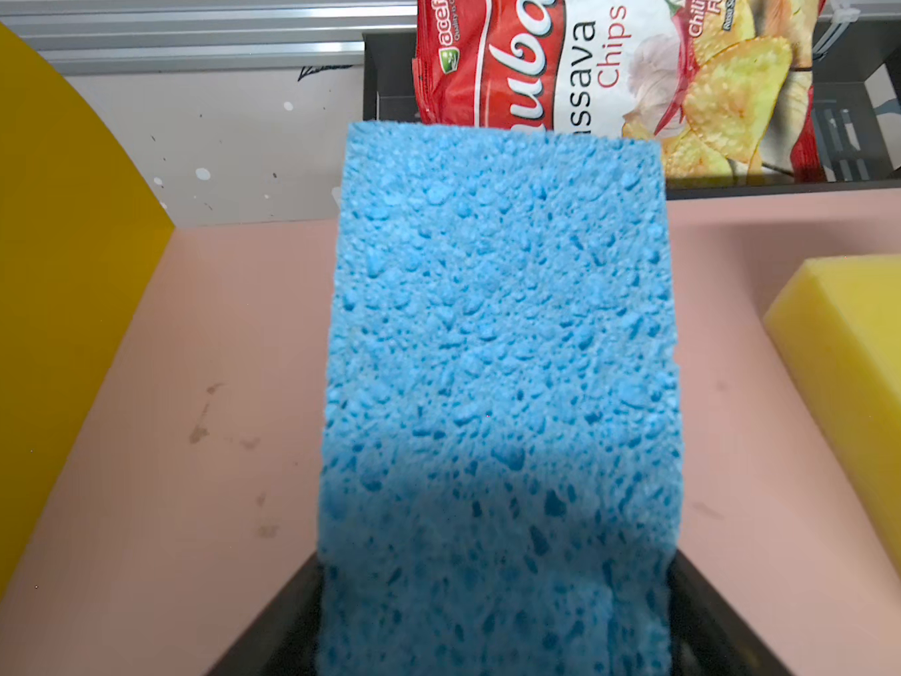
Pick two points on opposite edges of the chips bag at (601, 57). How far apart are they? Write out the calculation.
True size: about 24.4 cm
Endpoints: (416, 56), (811, 59)
Size in pixels = sqrt((811 - 416)^2 + (59 - 56)^2) = 395 px
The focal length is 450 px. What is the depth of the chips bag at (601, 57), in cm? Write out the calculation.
Distance = focal length * true size / size in pixels = 450 * 24.4 / 395 = 27.8 cm
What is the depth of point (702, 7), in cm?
26.2
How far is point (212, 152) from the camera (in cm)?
42.1
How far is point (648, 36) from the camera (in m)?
0.270
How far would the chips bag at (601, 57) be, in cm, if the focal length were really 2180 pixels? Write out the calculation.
Distance = focal length * true size / size in pixels = 2180 * 24.4 / 395 = 134.7 cm
